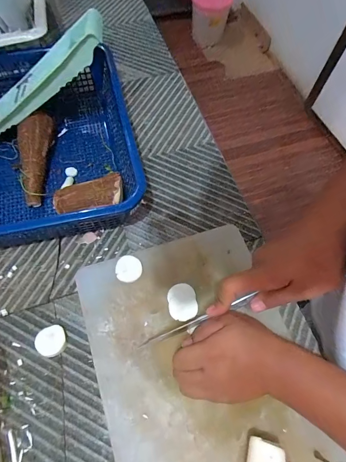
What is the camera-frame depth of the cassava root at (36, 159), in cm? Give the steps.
Opposite edges: (36, 112), (35, 207)
True size across the view: about 15.1 cm
Size in the image = sqrt((36 - 35)^2 + (207 - 112)^2) = 95 px
Focal length: about 280 px
Distance = focal length * true size / size in the image = 280 * 15.1 / 95 = 44.5 cm
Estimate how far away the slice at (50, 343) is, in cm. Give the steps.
Opposite edges: (51, 325), (51, 358)
True size across the view: about 4.1 cm
Size in the image = 358 - 325 = 33 px
Distance = focal length * true size / size in the image = 280 * 4.1 / 33 = 34.8 cm
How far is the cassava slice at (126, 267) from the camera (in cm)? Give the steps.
Opposite edges: (128, 255), (128, 283)
True size across the view: about 4.0 cm
Size in the image = 283 - 255 = 28 px
Distance = focal length * true size / size in the image = 280 * 4.0 / 28 = 40.0 cm
